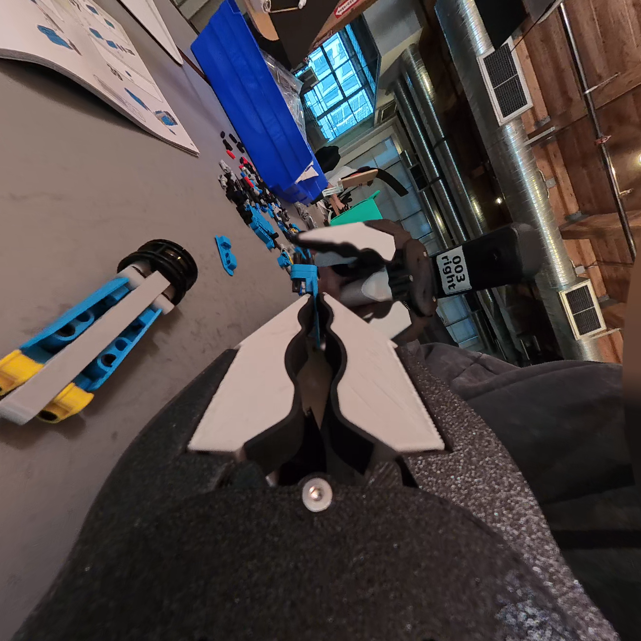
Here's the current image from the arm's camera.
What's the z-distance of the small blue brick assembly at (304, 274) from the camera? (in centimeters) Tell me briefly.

Depth: 14.8 cm.

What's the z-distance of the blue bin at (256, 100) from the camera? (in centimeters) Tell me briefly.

Depth: 46.2 cm.

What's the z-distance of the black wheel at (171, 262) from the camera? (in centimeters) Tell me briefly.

Depth: 12.9 cm.

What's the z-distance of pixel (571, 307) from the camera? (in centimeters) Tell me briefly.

Depth: 326.5 cm.

